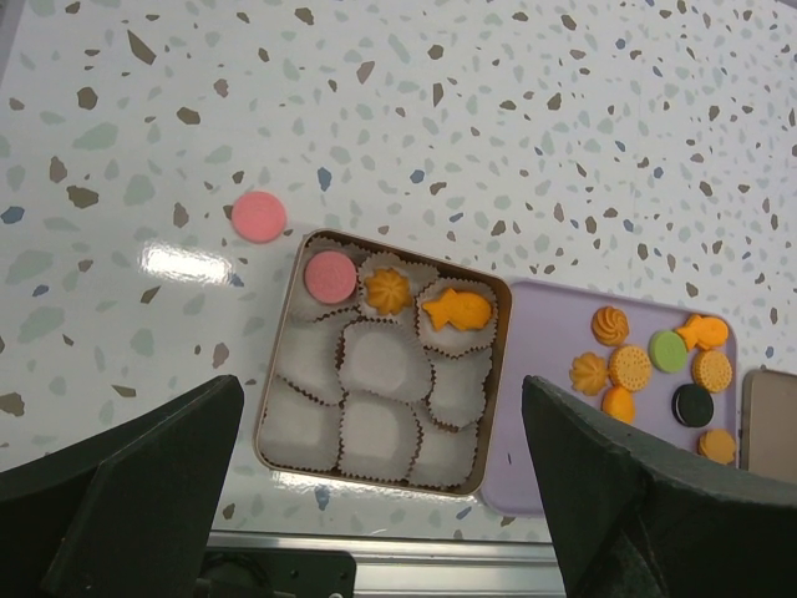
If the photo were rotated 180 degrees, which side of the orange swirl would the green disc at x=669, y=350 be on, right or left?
left
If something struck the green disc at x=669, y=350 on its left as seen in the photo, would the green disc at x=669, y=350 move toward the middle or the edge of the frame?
the edge
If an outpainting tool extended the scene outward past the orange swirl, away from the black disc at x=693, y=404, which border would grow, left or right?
left
